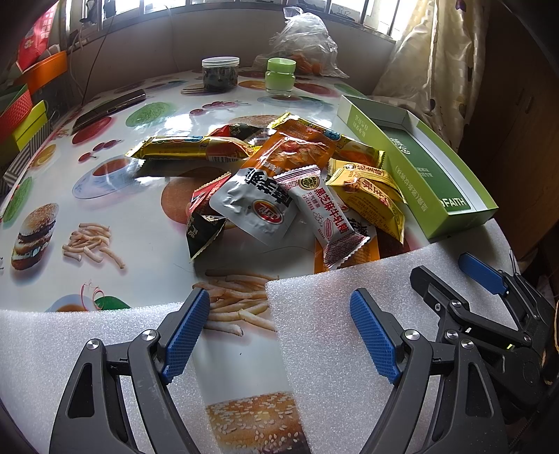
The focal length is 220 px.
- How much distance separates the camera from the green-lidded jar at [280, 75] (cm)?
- Approximately 29.4 centimeters.
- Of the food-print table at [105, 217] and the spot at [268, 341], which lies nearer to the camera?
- The spot at [268, 341].
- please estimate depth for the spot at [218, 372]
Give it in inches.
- Approximately 3.7 inches.
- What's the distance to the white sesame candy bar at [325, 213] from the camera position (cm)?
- Approximately 13.2 centimeters.
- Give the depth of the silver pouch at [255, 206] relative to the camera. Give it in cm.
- Approximately 13.9 centimeters.
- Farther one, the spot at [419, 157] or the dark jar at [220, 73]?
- The dark jar at [220, 73].
